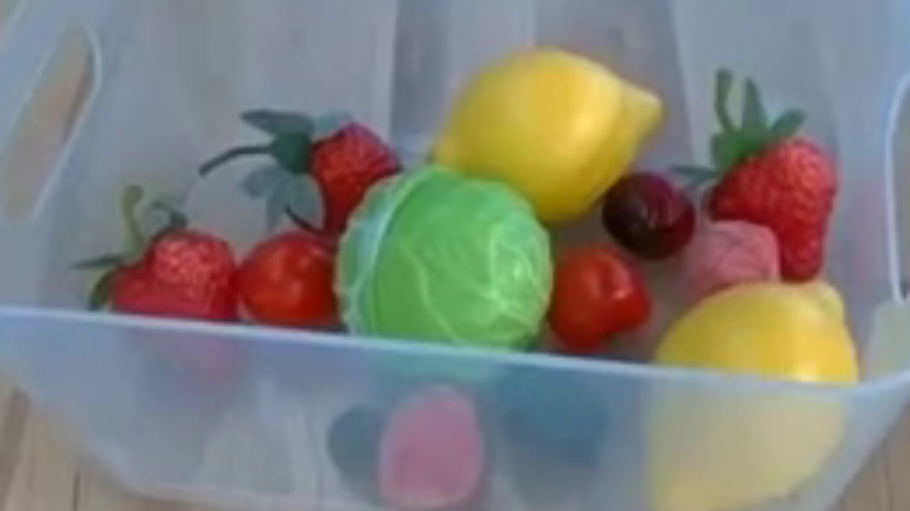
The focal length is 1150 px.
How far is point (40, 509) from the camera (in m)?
0.273
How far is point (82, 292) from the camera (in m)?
0.293
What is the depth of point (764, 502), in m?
0.231
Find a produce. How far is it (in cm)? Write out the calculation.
Pixel: (544, 131)
Edge pixels: (468, 85), (625, 171)
Size in pixels = √((625 - 468)² + (171 - 85)²) = 179 px
True size ≈ 4.5 cm
Depth = focal length · true size / size in pixels = 1150 · 4.5 / 179 = 28.9 cm
